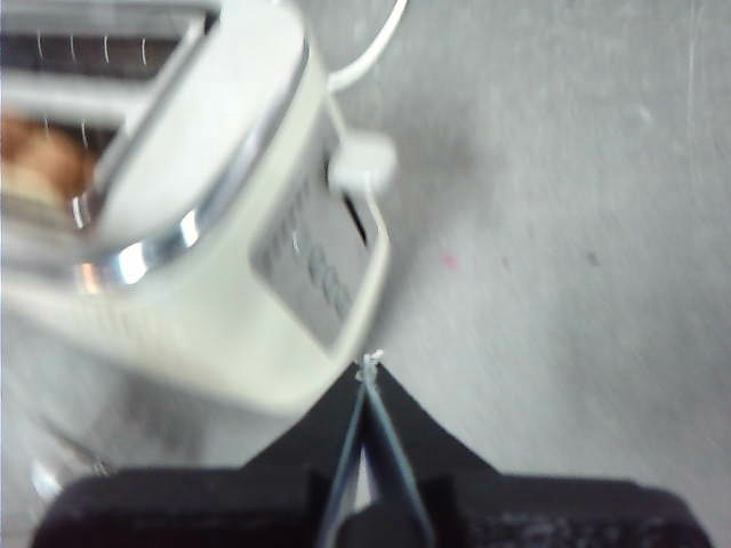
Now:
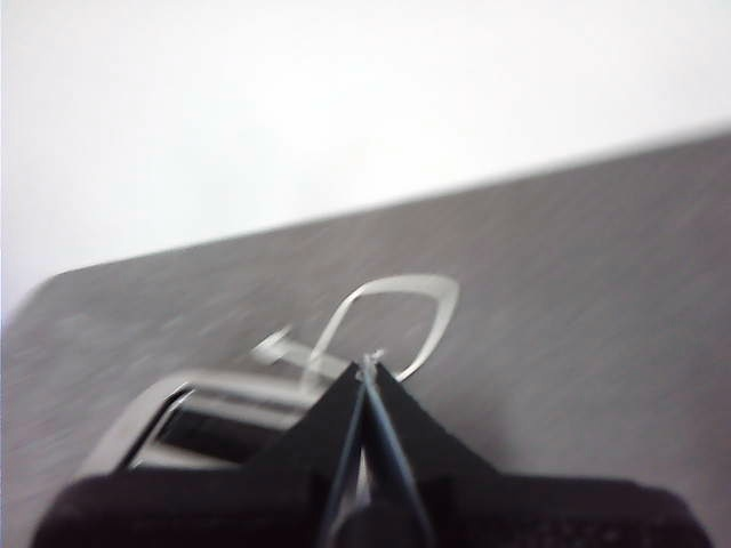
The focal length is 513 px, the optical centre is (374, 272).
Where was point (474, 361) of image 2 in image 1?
[430, 65]
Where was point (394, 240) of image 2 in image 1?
out of view
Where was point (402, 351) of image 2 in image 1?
[338, 58]
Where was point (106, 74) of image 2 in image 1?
out of view
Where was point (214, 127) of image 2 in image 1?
out of view
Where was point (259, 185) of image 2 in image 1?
out of view
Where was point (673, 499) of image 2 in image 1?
on the gripper
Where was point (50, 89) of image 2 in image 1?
out of view
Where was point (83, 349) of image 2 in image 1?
out of view
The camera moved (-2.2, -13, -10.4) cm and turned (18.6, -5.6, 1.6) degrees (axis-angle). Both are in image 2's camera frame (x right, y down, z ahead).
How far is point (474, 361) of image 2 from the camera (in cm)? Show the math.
Match in image 1: (430, 65)
Lens distortion: small
Without the rotation = (430, 65) rotated by (-18.6, 5.6, -1.6) degrees = (473, 238)
Disparity in y = 238 − 361 = -123 px
Pixels from centre = 238 − 272 = -34 px
Depth = (focal length × move down − pixels from centre × move ahead) ÷ disparity = (513 × (-13) − (-34) × (-10.4)) ÷ (-123) = (-6669 − 353.6) ÷ (-123) = -7022.6 ÷ (-123) = 57.1 cm
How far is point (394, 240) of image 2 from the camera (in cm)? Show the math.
Match in image 1: out of view, so can't triangulate
Estimated depth ≈ 78.3 cm
